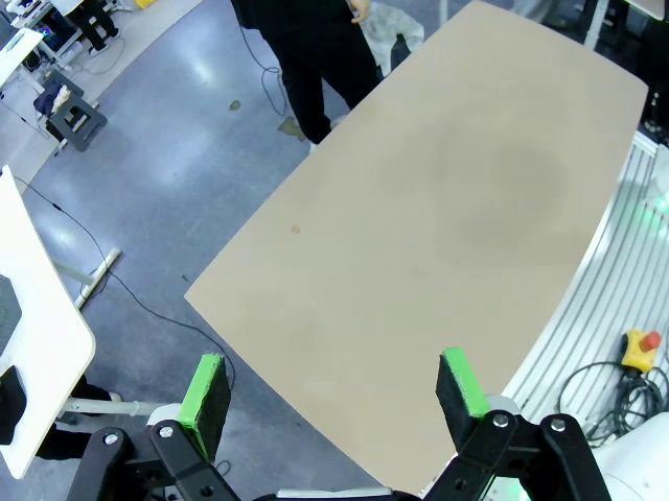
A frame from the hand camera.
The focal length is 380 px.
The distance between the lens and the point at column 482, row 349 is 61cm.
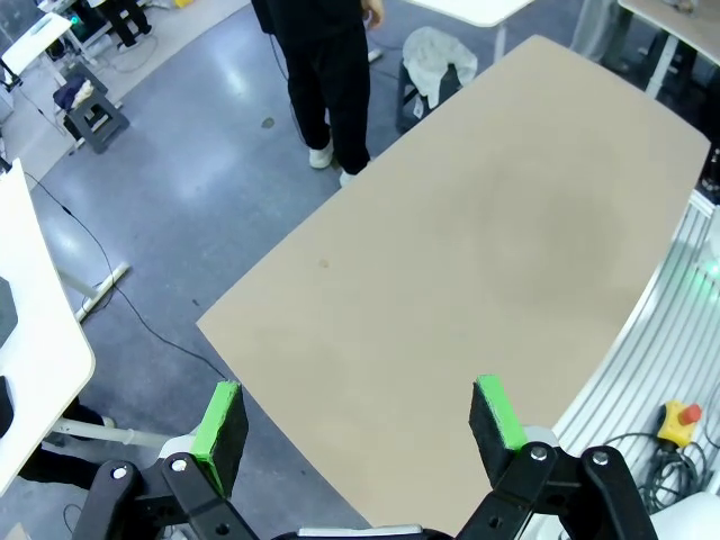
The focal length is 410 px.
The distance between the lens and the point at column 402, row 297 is 71cm.
